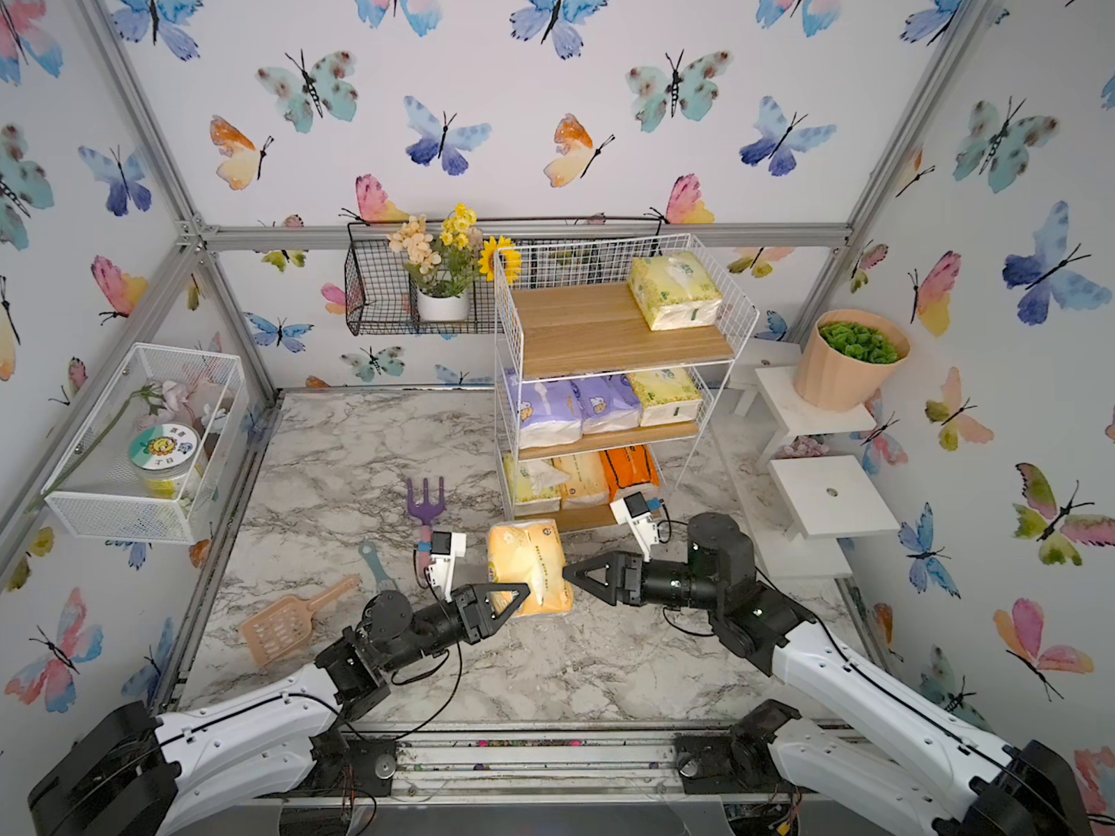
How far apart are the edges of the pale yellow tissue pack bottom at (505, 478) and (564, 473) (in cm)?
11.4
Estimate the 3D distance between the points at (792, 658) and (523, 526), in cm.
33.9
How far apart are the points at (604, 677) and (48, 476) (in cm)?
79.6
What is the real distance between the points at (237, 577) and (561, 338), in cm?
71.0
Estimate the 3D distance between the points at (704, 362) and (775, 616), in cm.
33.0
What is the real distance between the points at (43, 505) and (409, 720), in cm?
55.8
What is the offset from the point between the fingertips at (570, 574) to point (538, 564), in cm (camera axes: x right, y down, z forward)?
-4.7, -2.0, -2.8
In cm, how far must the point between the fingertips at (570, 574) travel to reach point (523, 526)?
9.2
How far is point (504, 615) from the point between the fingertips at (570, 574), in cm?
11.1
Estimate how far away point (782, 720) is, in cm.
65.9
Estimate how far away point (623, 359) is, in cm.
69.8
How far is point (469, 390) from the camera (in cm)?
126.9
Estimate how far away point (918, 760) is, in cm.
45.0
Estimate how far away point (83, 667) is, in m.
0.711
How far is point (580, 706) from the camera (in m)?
0.808
